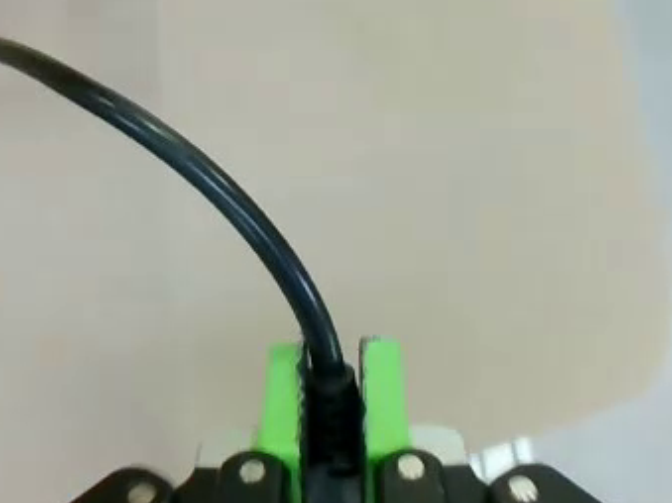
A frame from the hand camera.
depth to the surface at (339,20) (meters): 0.40
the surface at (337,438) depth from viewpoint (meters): 0.14
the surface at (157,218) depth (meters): 0.39
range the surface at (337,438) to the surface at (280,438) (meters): 0.02
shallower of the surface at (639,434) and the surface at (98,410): surface at (98,410)
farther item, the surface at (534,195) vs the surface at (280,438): surface at (534,195)
